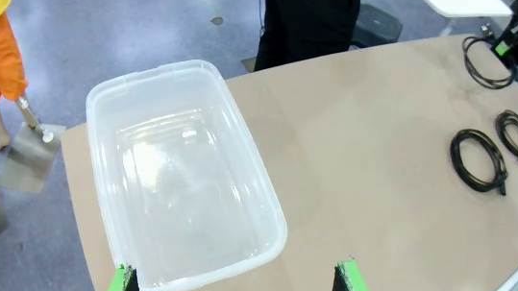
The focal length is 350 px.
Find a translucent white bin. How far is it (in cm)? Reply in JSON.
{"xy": [193, 216], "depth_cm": 52.7}
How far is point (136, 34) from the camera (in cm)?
196.7
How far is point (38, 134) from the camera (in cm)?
160.2
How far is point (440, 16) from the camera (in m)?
2.228
